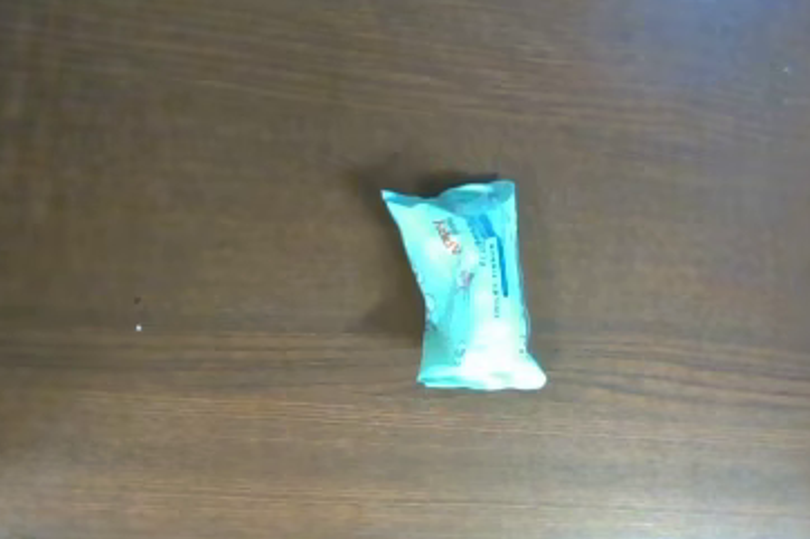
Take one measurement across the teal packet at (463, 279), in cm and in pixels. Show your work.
Actual size ≈ 11.3 cm
Edge pixels: (449, 190), (480, 387)
Size in pixels = √((480 − 449)² + (387 − 190)²) = 199 px
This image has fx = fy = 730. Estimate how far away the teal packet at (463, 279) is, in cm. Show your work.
Distance = focal length × actual size ÷ size in pixels = 730 × 11.3 ÷ 199 = 41.5 cm
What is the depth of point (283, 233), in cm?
42.8
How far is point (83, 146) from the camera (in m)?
0.415
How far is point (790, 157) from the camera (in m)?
0.475
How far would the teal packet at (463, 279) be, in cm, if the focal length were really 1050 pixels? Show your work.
Distance = focal length × actual size ÷ size in pixels = 1050 × 11.3 ÷ 199 = 59.6 cm
